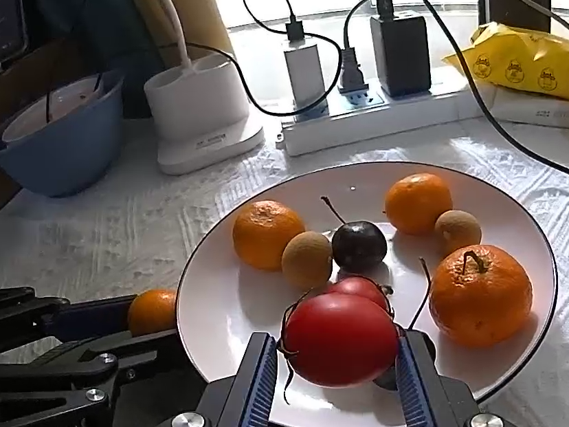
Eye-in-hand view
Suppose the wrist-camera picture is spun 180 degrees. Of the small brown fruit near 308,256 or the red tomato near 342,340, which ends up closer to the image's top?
the red tomato

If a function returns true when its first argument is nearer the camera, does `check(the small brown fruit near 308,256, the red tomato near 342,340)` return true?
no

